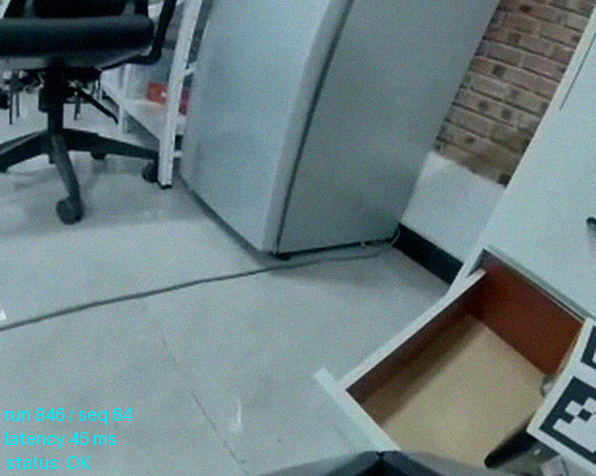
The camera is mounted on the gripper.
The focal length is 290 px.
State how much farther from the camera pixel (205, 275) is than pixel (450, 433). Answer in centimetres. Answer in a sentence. Behind pixel (450, 433), at a greater camera distance, sits pixel (205, 275), by 31.0 centimeters.
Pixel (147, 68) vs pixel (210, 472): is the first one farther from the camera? Yes.
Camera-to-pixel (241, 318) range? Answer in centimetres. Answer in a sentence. Relative to the camera, pixel (241, 318) sits at a depth of 51.6 centimeters.
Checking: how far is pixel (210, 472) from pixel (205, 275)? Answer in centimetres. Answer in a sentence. The segment joining pixel (210, 472) and pixel (205, 275) has a length of 39.2 centimeters.
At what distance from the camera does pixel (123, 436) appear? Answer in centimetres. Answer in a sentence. The picture puts pixel (123, 436) at a depth of 28.2 centimeters.
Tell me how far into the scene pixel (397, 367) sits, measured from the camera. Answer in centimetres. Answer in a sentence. In this image, the depth of pixel (397, 367) is roughly 33.7 centimeters.
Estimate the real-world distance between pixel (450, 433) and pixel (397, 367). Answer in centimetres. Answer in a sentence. Taking depth into account, pixel (450, 433) and pixel (397, 367) are 12.3 centimeters apart.
